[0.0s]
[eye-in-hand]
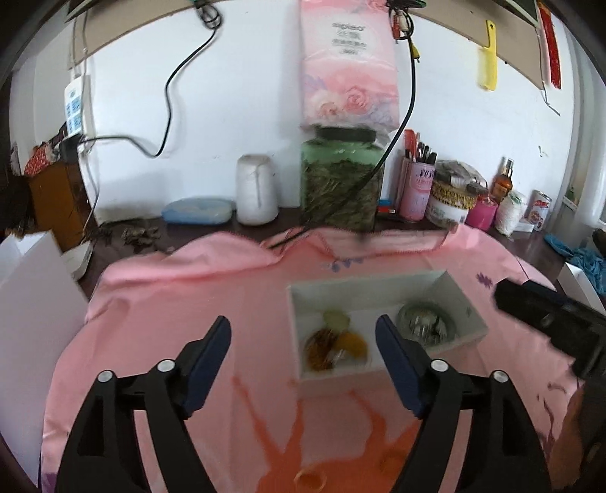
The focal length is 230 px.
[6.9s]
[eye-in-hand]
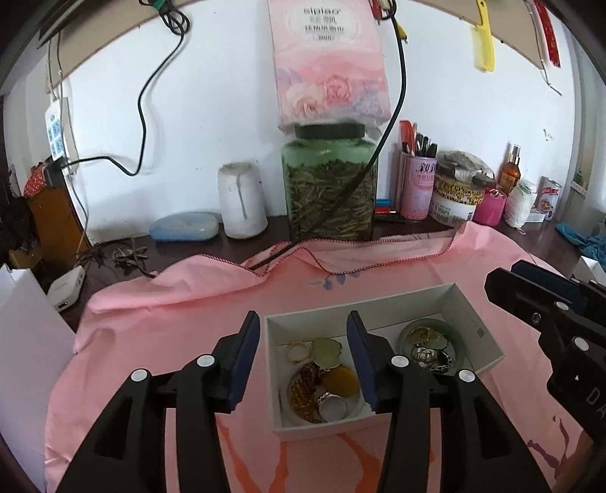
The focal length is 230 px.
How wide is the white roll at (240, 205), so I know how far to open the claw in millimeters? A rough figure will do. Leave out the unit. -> 72
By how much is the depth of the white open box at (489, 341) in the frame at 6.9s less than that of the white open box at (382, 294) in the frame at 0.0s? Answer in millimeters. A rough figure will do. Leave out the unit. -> 97
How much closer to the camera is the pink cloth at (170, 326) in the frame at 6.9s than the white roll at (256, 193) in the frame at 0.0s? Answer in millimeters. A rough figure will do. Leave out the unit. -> 139
